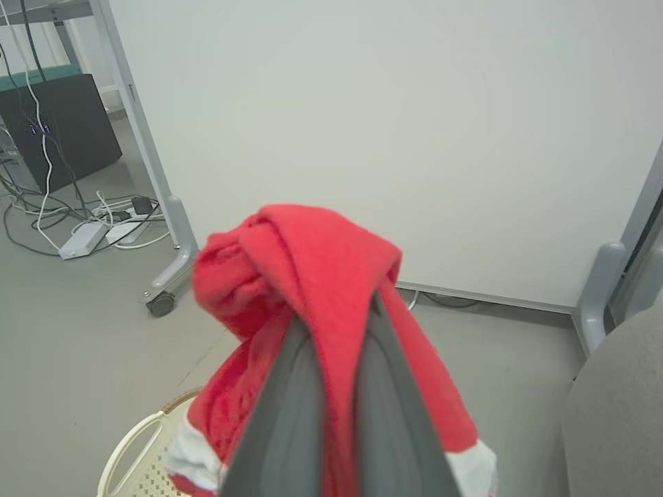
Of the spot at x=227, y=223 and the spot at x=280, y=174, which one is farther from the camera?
The spot at x=227, y=223
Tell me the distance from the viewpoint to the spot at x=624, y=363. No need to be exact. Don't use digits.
Three hundred twenty-eight millimetres
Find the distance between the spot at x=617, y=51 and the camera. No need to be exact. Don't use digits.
Four hundred twenty-three millimetres
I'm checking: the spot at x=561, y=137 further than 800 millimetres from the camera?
No
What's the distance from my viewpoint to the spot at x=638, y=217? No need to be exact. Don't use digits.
Five hundred twenty-seven millimetres
